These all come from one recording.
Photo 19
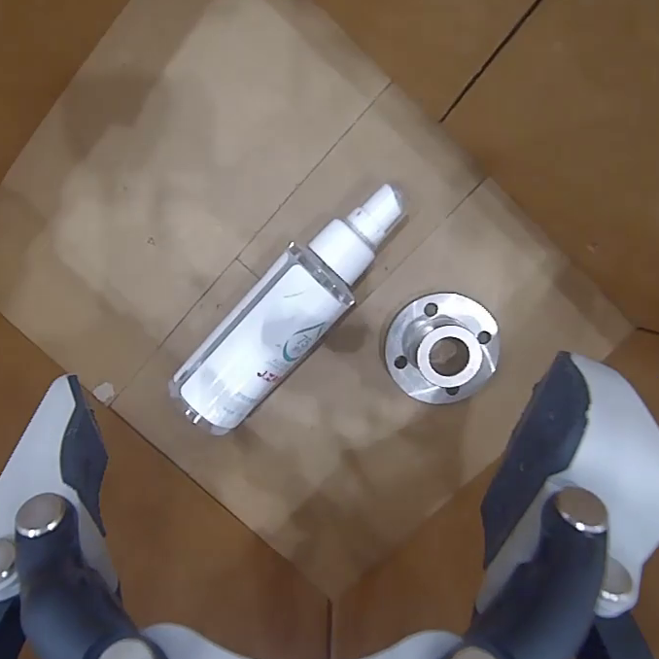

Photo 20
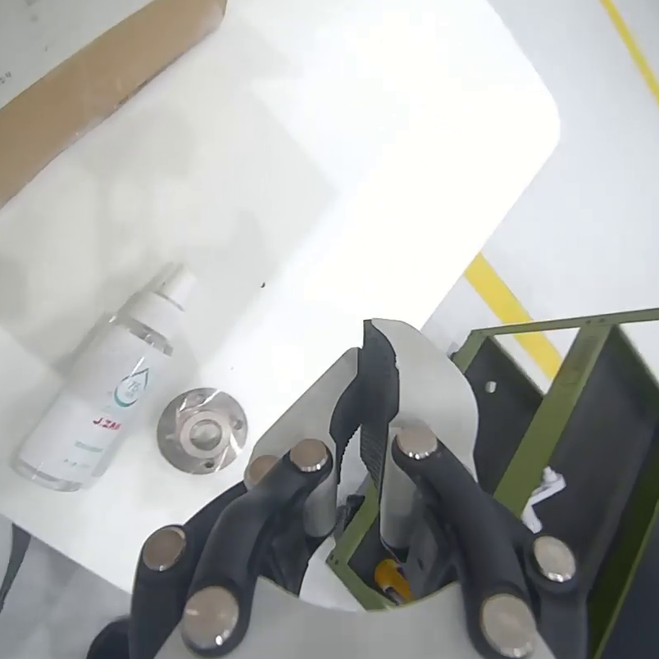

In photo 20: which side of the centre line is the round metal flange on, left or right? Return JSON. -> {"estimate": "left"}
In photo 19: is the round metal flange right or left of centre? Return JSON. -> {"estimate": "right"}
